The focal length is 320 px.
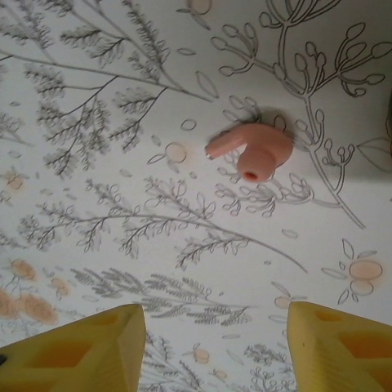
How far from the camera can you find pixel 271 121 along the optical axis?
0.113 meters

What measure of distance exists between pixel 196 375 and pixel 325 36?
20.8 cm

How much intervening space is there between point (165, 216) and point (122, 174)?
0.028m

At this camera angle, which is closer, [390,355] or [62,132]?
[390,355]

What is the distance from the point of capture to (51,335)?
2.87 inches

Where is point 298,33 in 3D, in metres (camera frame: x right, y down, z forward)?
(0.032, -0.051, 0.097)

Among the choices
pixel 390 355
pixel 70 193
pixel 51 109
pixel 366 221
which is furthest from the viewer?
pixel 70 193

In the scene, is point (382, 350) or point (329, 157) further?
point (329, 157)

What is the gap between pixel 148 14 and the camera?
10.9 centimetres

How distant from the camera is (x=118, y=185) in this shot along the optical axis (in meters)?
0.151

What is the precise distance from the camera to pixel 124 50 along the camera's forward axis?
4.65 inches

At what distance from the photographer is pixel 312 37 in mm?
97

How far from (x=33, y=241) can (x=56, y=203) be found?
0.132ft

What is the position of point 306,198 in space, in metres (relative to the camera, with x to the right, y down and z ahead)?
(0.044, 0.001, 0.124)

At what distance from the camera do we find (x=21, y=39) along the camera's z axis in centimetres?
12.9

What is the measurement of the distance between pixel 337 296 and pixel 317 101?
89mm

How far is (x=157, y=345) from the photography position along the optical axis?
0.677ft
